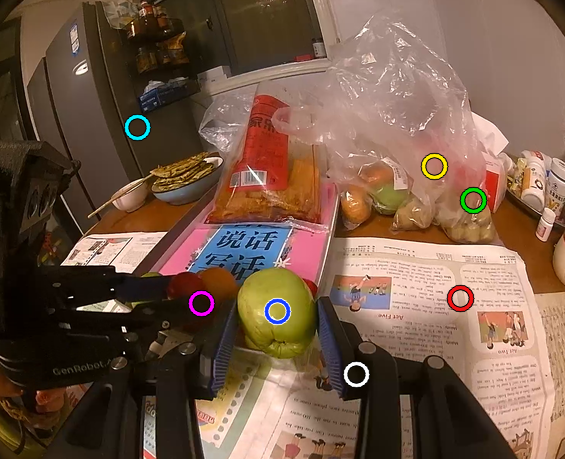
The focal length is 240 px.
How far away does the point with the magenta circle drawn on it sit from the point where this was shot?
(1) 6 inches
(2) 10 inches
1
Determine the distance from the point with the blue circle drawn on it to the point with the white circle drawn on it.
2 inches
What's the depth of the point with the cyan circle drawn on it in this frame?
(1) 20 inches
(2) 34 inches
2
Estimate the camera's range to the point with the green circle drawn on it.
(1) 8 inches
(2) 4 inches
1
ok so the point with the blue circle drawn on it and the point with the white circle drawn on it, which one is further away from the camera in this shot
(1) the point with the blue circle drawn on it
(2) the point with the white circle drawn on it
1
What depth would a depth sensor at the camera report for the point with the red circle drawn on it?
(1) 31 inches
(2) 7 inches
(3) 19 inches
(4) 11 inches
2
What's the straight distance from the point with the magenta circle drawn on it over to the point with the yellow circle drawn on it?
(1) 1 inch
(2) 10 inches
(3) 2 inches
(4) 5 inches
2
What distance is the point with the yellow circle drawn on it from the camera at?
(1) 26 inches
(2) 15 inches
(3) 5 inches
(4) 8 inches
4
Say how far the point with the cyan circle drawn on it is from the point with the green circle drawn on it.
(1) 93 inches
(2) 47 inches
2
